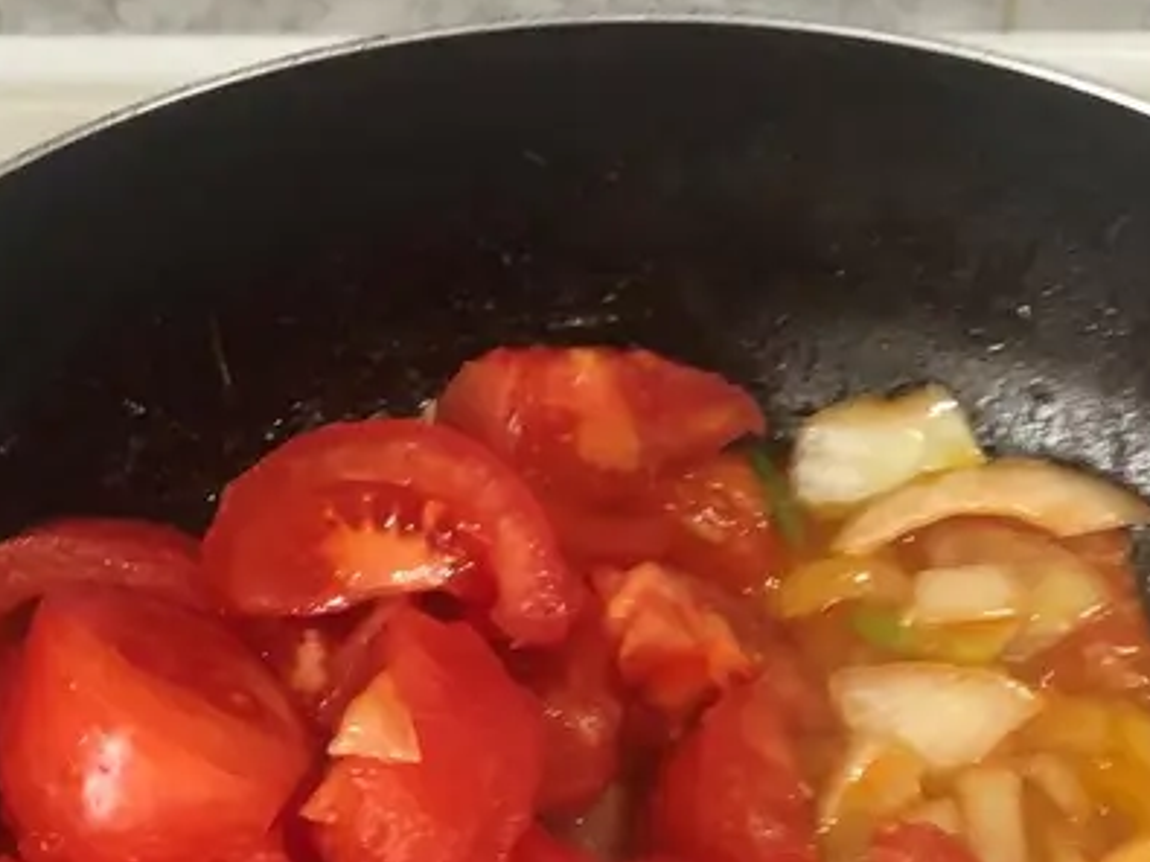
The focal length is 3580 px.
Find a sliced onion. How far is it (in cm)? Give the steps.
Location: (1002, 502)
Edge pixels: (842, 525), (1148, 505)
Apparent span = sqrt((1148 - 842)^2 + (525 - 505)^2) = 307 px
Physical span: about 4.6 cm
Depth = focal length * physical span / apparent span = 3580 * 4.6 / 307 = 53.6 cm
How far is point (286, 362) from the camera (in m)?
0.53
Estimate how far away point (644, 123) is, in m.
0.52
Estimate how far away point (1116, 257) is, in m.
0.53
